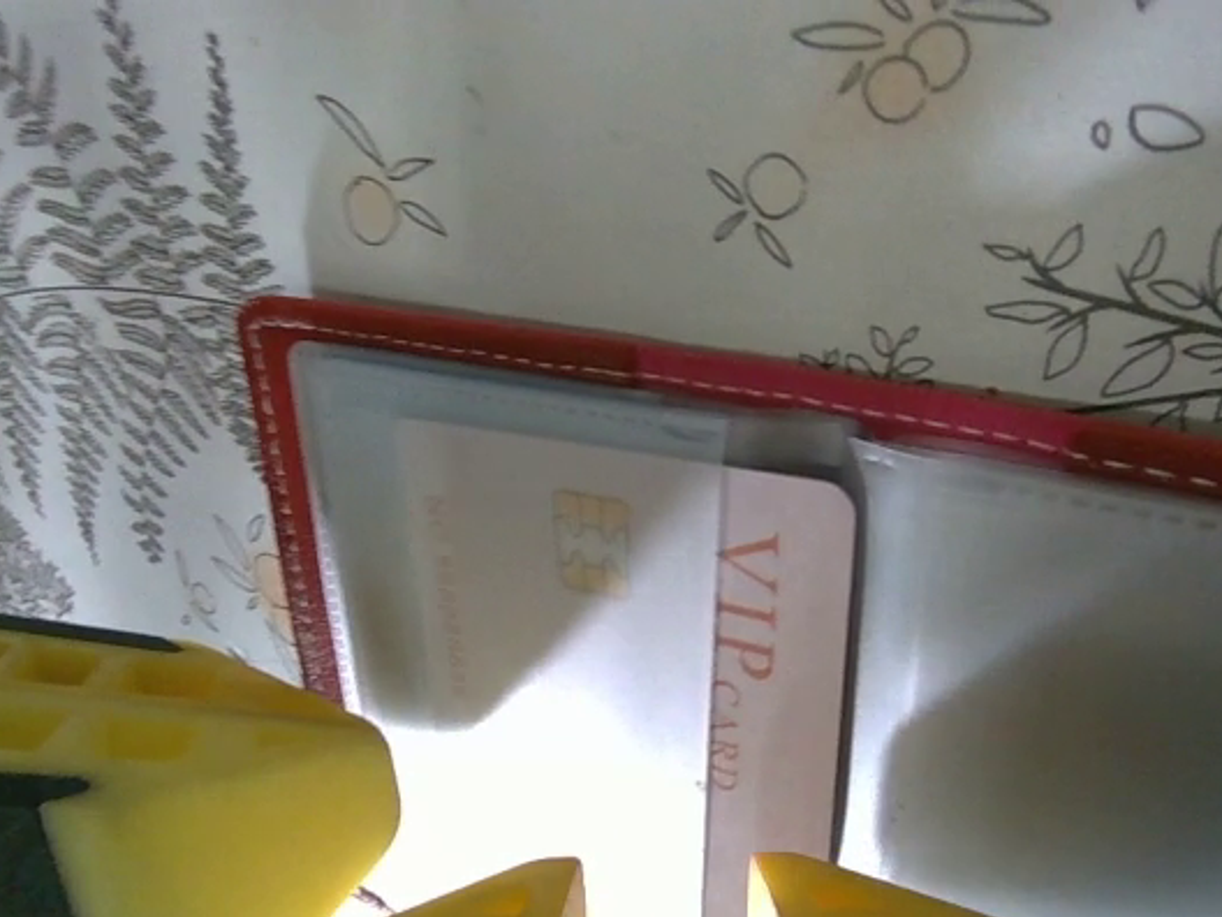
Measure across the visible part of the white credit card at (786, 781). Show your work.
Actual size ≈ 1.5 cm
Edges: (709, 778), (837, 784)
Size in pixels = √((837 - 709)² + (784 - 778)²) = 128 px
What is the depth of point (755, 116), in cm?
8.0
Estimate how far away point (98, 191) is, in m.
0.133
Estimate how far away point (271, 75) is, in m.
0.107
